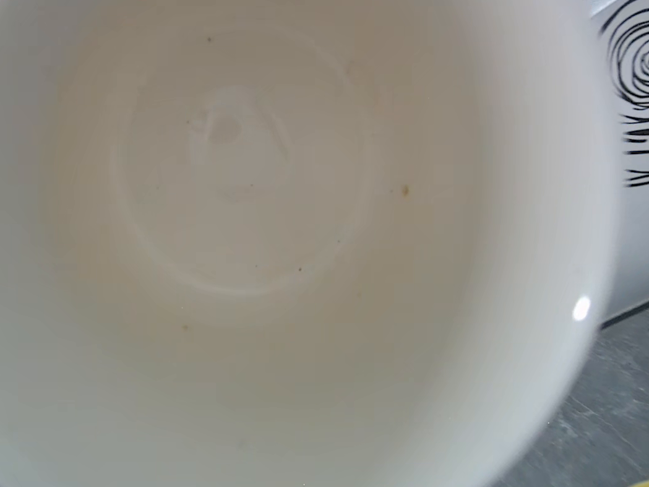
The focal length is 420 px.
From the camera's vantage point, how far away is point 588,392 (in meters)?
0.528

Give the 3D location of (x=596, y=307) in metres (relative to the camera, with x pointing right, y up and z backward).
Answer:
(0.039, -0.008, -0.064)

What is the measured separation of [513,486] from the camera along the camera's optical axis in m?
0.494

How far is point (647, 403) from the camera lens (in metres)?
0.481

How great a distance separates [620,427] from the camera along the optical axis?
480mm

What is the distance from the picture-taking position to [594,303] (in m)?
0.064

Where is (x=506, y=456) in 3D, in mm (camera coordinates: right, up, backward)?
(26, -28, -64)

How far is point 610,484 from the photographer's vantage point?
444 mm

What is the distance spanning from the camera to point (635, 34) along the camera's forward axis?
1.710ft

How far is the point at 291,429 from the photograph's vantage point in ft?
0.265

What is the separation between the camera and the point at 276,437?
80 millimetres
